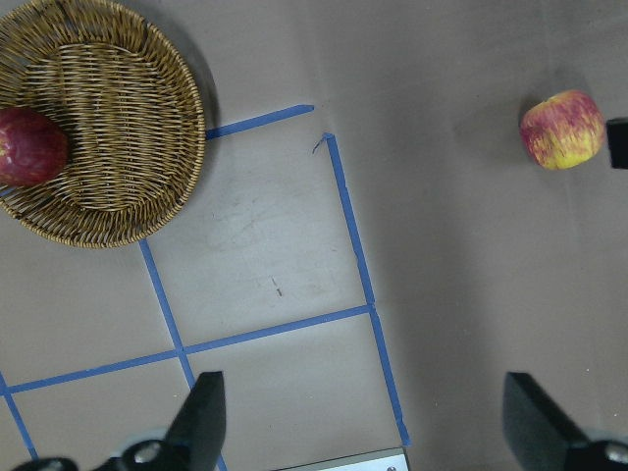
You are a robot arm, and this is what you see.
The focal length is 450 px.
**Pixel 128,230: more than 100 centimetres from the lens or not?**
No

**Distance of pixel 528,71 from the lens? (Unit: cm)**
Roughly 47 centimetres

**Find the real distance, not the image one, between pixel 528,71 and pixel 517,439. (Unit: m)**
Roughly 0.43 metres

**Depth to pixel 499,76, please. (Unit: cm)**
Roughly 47 centimetres

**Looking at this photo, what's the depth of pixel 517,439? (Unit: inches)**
Roughly 5 inches

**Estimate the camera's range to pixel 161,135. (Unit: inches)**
Roughly 19 inches

